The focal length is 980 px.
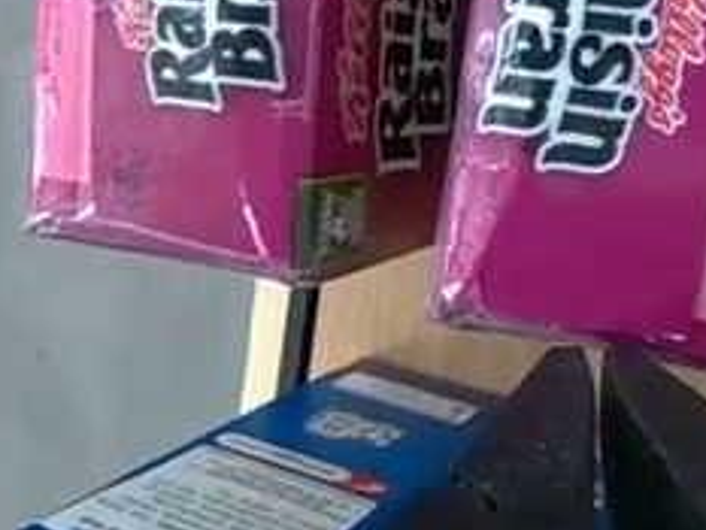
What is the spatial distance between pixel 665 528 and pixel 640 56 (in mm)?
54

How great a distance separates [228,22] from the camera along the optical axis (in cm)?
12.0

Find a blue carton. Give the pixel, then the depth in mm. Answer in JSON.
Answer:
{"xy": [259, 513], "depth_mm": 166}

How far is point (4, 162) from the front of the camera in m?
1.46

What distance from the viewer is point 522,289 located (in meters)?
0.11

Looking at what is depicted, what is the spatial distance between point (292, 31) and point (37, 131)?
0.04m

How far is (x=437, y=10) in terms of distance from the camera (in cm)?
15.2

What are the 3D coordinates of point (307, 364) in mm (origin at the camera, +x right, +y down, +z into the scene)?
(-12, 28, 287)

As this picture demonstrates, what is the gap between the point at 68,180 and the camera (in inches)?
5.30

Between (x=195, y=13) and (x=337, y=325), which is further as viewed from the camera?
(x=337, y=325)

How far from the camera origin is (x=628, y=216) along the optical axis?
0.353 feet

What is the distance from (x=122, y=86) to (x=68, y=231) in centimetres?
2.2

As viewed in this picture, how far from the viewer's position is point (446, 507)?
0.227 ft

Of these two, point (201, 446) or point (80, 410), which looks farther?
point (80, 410)

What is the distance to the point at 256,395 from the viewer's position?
32.4cm

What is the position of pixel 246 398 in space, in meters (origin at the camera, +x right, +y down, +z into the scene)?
(-0.033, 0.043, 0.330)

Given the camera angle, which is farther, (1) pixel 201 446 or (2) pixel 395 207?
(1) pixel 201 446

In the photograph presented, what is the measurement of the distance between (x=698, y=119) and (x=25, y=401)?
1.51 metres
